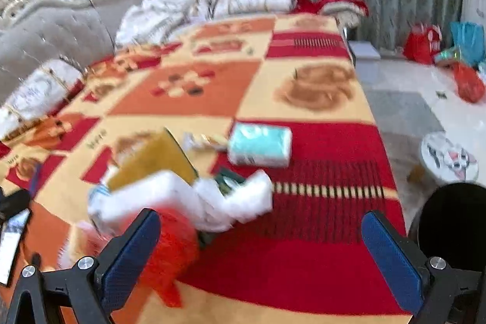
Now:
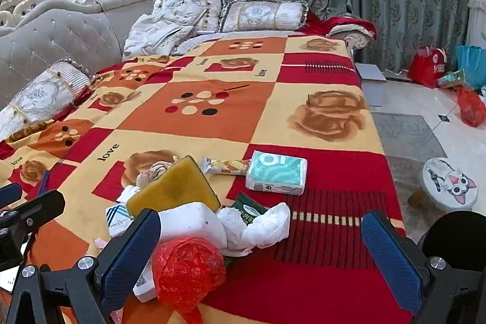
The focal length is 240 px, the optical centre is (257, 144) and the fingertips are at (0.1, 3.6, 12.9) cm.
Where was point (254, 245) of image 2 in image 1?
[233, 219]
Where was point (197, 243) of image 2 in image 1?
[166, 214]
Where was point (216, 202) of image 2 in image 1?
[192, 174]
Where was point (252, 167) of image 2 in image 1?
[234, 140]
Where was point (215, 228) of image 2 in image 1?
[188, 199]
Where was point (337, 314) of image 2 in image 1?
[326, 293]
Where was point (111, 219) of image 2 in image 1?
[92, 199]
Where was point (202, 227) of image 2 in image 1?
[170, 196]
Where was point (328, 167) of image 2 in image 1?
[314, 137]
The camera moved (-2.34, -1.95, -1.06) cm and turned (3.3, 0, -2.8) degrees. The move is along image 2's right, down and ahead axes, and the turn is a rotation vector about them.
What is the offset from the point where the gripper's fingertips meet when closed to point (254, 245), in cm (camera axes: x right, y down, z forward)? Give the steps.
Same point in image 1: (233, 219)
Lens distortion: small
With the camera's turn undone = (233, 219) rotated by (-3.3, 0, 2.8) degrees = (228, 233)
Disparity in x = 228 - 254 = -26 px
Pixels from centre = 228 - 257 = -29 px
Depth = (focal length · move right - pixels from centre · move ahead) / disparity = (240 · (-2.34) - (-29) · (-1.06)) / (-26) = (-561.6 - 30.74) / (-26) = -592.34 / (-26) = 22.8 cm
Right of the camera ≈ -0.3 cm
Down from the camera ≈ 10.3 cm
Offset = (right, down, depth) - fingertips = (-0.3, 10.3, 22.8) - (0.1, 3.6, 12.9) = (-0.4, 6.7, 9.9) cm
If I closed now, would that point be between the fingertips? no
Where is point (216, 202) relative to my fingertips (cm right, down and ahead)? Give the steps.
Same point in image 1: (192, 174)
Lens distortion: small
With the camera's turn undone = (192, 174) rotated by (-3.3, 0, 2.8) degrees = (190, 185)
Disparity in x = 190 - 216 = -26 px
Pixels from centre = 190 - 257 = -67 px
Depth = (focal length · move right - pixels from centre · move ahead) / disparity = (240 · (-2.34) - (-67) · (-1.06)) / (-26) = (-561.6 - 71.02) / (-26) = -632.62 / (-26) = 24.3 cm
Right of the camera ≈ -4.2 cm
Down from the camera ≈ 6.1 cm
Offset = (right, down, depth) - fingertips = (-4.2, 6.1, 24.3) - (0.1, 3.6, 12.9) = (-4.3, 2.5, 11.4) cm
If I closed now, would that point be between the fingertips? no
